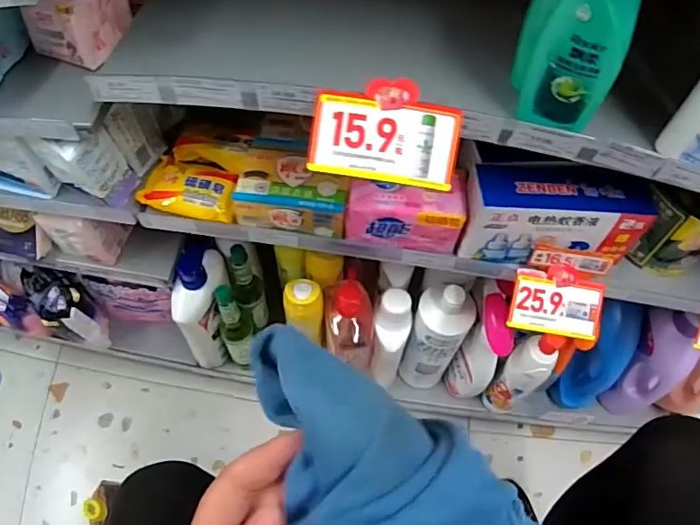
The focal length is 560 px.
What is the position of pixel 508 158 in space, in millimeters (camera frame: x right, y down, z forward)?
(147, -99, 500)

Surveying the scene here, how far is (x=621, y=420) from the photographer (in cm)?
82.6

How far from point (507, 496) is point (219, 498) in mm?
144

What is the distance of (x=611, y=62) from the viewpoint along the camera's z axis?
317 mm

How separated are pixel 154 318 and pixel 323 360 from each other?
69.9 cm

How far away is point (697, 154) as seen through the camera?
359 millimetres

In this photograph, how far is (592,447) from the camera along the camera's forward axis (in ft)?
3.022

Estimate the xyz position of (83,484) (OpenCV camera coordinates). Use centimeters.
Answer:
(-47.4, 37.4, 83.5)

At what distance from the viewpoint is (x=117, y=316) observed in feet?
2.832

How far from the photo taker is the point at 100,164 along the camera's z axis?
1.671 ft

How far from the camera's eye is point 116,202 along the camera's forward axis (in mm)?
557

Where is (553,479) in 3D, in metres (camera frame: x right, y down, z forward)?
(0.353, 0.378, 0.874)

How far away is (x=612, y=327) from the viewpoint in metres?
0.704

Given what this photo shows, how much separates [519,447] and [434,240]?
21.87 inches

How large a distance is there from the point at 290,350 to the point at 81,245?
514 millimetres

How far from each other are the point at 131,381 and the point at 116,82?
27.19 inches

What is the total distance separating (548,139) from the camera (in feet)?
1.255
